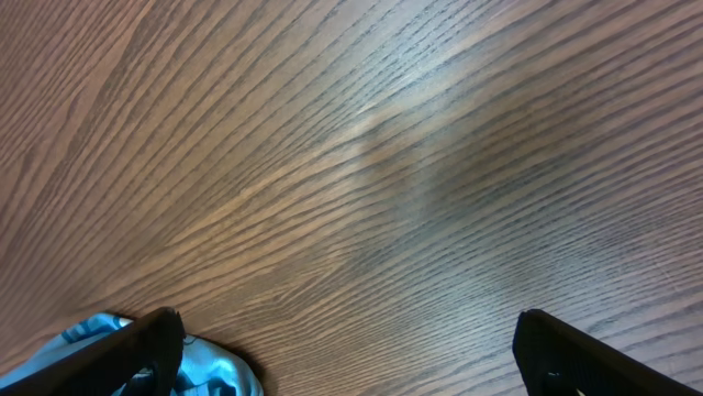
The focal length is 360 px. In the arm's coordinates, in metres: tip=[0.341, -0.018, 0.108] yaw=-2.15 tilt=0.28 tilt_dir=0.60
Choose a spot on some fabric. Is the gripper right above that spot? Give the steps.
Fabric: at (215, 374)
Spot straight below the gripper: (402, 195)
Error right in the image ≈ -0.136 m
Error up in the image ≈ -0.157 m
Image right, in the arm's axes = (cos(yaw), sin(yaw)) = (cos(-2.15), sin(-2.15)) = (-0.547, -0.837)
Image up, in the arm's axes = (-sin(yaw), cos(yaw)) = (0.837, -0.547)
Move = error right × image right + error up × image up = -0.136 × (-0.547, -0.837) + (-0.157) × (0.837, -0.547) = (-0.057, 0.200) m
Target = tip + move = (0.341, -0.018) + (-0.057, 0.200) = (0.284, 0.182) m
Distance to move = √((-0.057)² + 0.200²) = 0.208 m
Lined up (within 0.02 m)? 0.208 ≥ 0.02, so no
